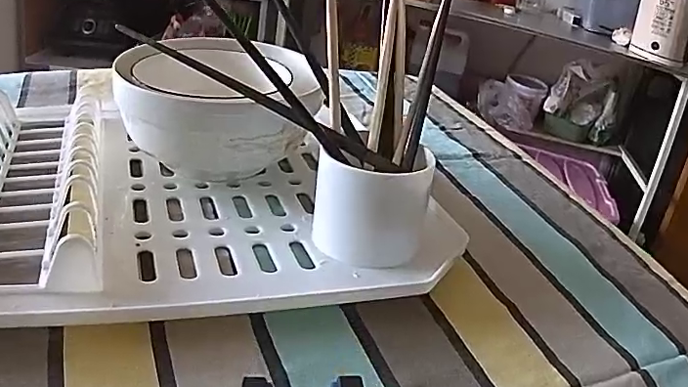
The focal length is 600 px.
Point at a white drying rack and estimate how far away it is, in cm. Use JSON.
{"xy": [2, 214], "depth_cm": 35.5}
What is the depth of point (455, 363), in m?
0.304
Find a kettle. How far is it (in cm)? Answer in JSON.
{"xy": [665, 21], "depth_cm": 115.4}
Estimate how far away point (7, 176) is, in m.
0.400
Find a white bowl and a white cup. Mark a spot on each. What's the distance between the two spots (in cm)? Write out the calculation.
White bowl: pixel (181, 117), depth ≈ 36.4 cm
White cup: pixel (371, 214), depth ≈ 33.1 cm
Difference across the image ≈ 13.0 cm
Depth difference = 36.4 − 33.1 = 3.3 cm
Total distance = √(difference across the image² + depth difference²) = √(13.0² + 3.3²) = 13.4 cm
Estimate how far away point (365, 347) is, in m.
0.305
